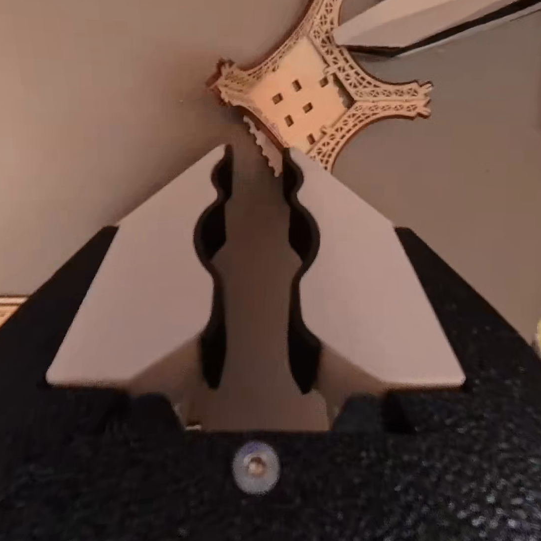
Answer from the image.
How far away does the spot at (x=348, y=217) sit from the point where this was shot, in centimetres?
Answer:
I'd say 9.9 centimetres.
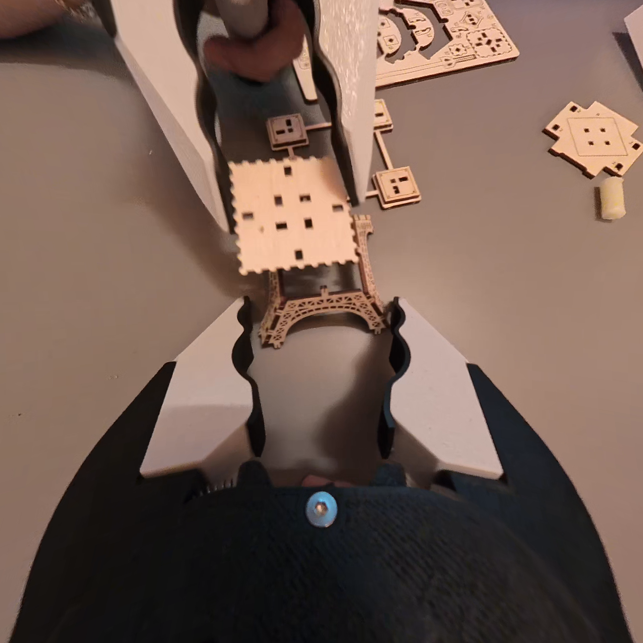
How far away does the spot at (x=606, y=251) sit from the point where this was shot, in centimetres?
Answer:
I'd say 16.2 centimetres.
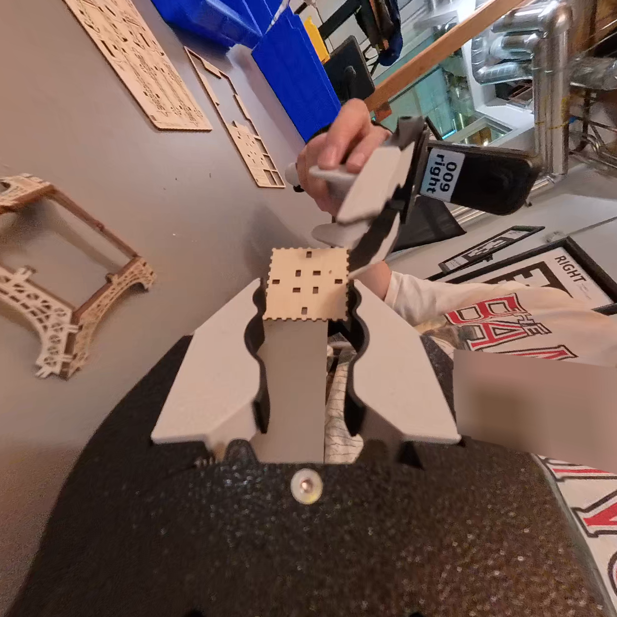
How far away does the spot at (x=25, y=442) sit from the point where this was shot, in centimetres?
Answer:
I'd say 9.5 centimetres.
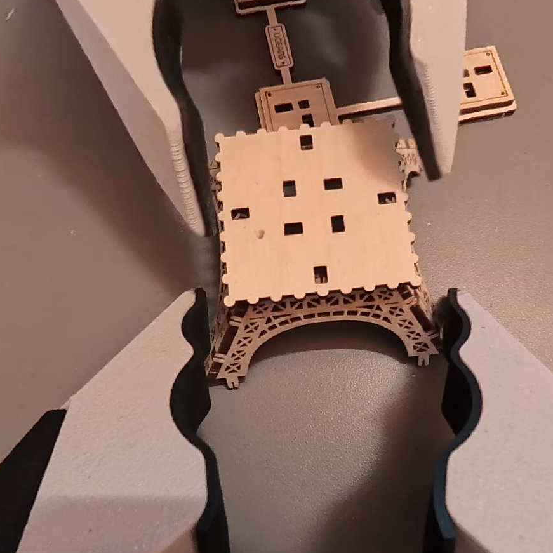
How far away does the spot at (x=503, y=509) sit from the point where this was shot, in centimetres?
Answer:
I'd say 6.6 centimetres.
